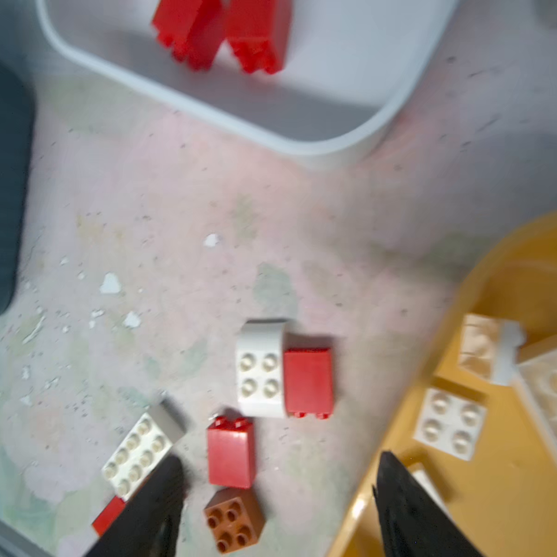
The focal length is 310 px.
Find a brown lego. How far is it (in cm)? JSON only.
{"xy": [234, 517], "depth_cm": 21.8}
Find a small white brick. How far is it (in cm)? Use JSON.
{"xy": [259, 341], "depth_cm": 21.2}
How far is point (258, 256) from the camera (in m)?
0.23
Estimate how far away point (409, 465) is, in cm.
20.2
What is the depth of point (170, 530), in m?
0.08
